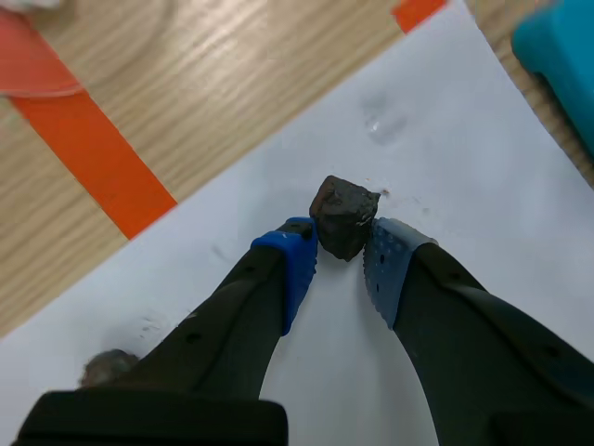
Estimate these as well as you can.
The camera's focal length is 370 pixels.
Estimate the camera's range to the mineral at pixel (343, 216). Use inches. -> 5.2 inches
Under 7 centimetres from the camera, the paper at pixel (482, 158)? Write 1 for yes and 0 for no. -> 0
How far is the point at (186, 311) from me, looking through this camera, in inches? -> 4.8 inches
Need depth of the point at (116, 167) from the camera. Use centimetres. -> 11.6 centimetres
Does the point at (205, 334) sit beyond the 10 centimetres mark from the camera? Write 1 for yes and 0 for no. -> 0
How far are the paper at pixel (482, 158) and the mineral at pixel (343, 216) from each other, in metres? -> 0.054 metres
